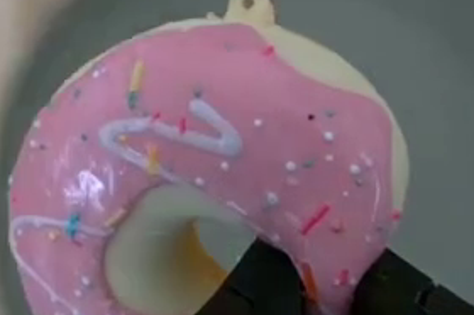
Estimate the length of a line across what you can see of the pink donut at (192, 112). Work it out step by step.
Real size ≈ 6.3 cm
Edge pixels: (33, 126), (387, 243)
Apparent size = √((387 - 33)² + (243 - 126)²) = 373 px
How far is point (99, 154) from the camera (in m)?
0.09
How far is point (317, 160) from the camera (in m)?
0.08
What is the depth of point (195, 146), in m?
0.08
